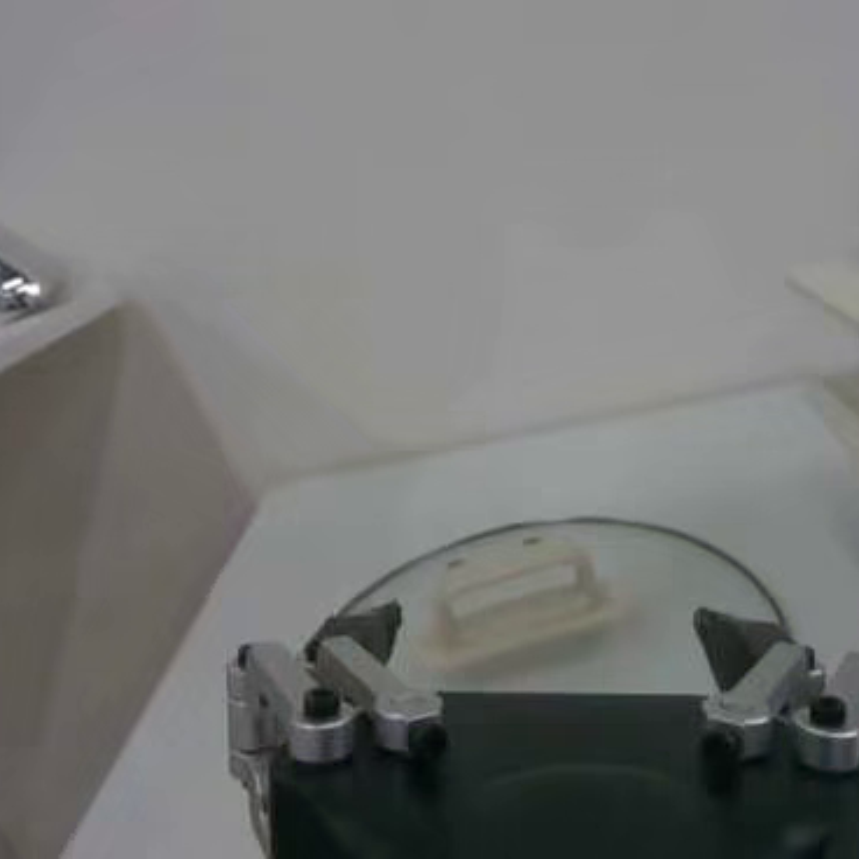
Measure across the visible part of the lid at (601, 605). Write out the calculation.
Real size ≈ 26.6 cm
Opposite edges: (353, 601), (778, 609)
Size in the image = √((778 - 353)² + (609 - 601)²) = 425 px
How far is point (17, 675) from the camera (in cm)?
79.7
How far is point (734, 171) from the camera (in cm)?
60.9
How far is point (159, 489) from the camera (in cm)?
71.4
